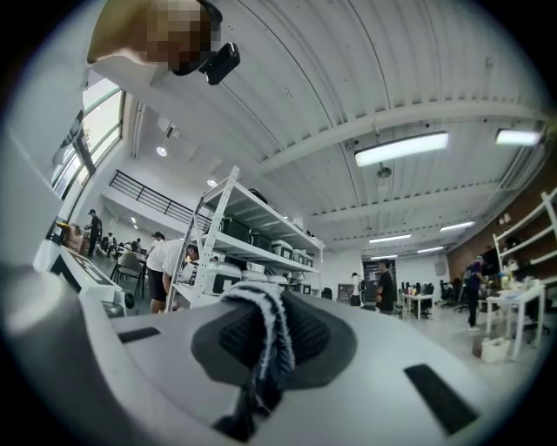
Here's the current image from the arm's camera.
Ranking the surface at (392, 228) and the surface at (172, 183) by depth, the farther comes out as the surface at (172, 183).
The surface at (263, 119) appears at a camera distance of 1.39 m.
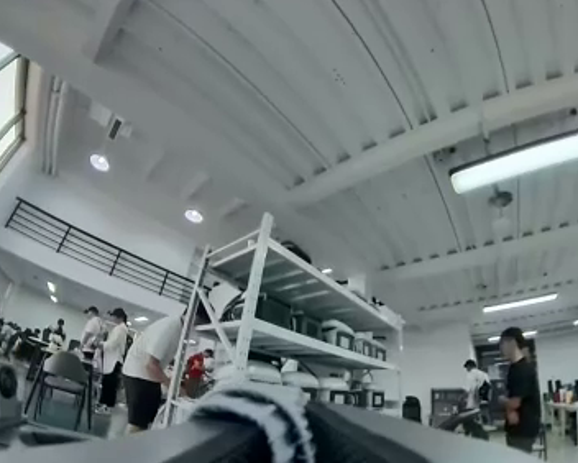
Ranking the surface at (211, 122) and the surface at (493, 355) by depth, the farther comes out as the surface at (493, 355).
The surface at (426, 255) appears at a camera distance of 3.09 m.
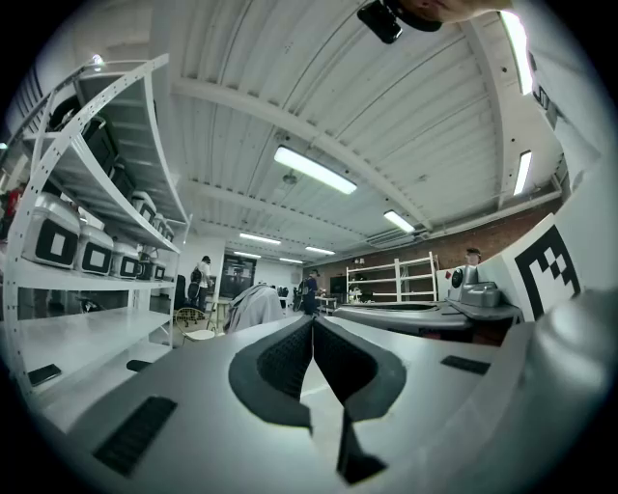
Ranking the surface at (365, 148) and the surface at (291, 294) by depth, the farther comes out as the surface at (291, 294).
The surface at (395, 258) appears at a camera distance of 4.42 m.
